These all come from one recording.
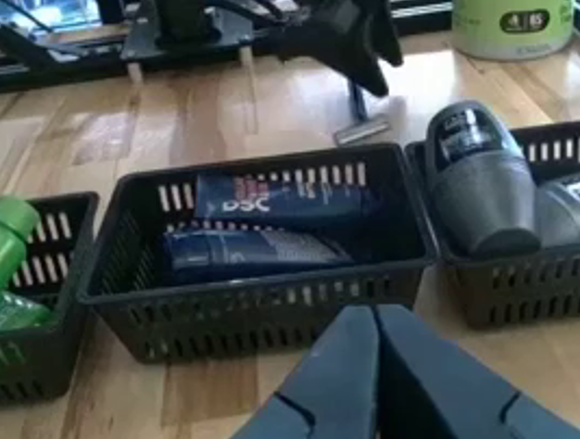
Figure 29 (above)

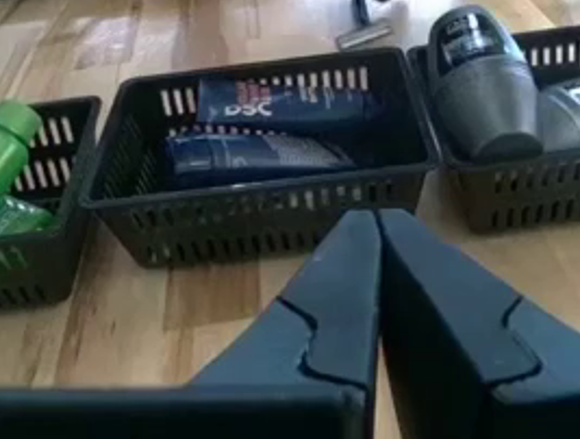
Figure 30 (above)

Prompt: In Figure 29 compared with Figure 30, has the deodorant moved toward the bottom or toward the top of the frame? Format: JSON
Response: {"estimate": "toward the bottom"}

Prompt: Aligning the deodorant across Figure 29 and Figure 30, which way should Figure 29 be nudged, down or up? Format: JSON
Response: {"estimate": "up"}

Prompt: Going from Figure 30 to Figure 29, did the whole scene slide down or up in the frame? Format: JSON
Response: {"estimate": "down"}

